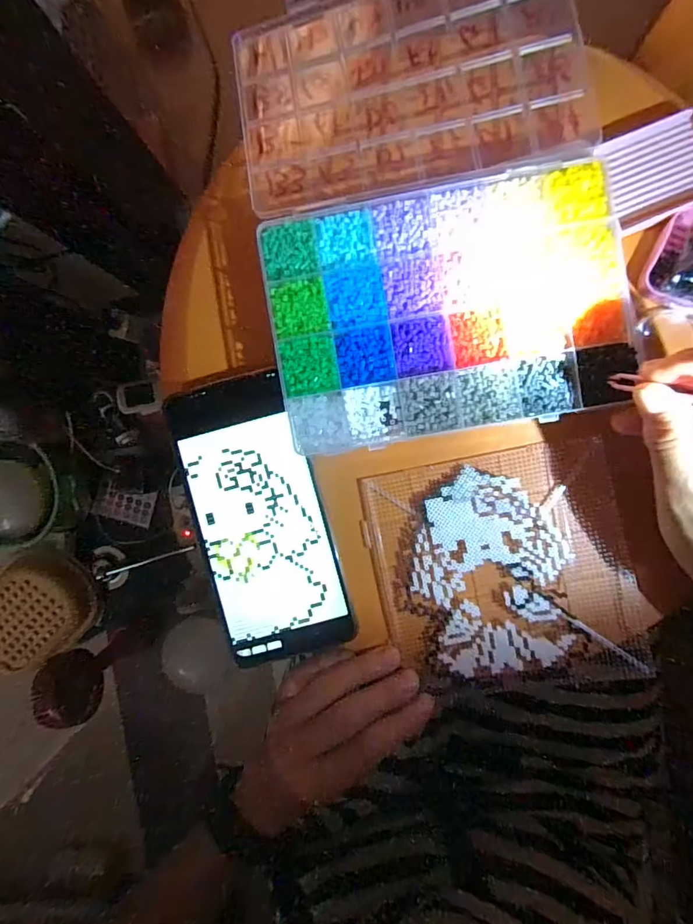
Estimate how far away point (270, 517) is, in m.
0.252
